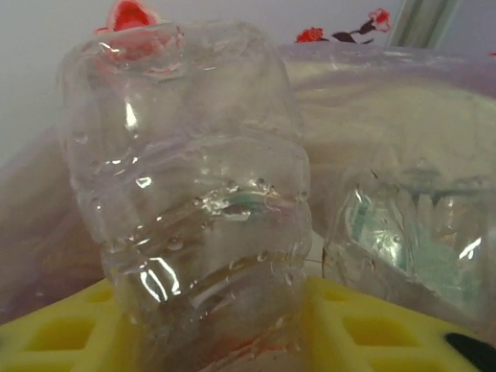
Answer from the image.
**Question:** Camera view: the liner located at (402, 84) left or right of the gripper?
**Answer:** right

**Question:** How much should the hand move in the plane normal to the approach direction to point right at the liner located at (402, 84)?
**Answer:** 3.7 inches right, 1.0 inches up

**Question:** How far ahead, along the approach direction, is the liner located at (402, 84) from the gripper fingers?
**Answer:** 4.6 inches

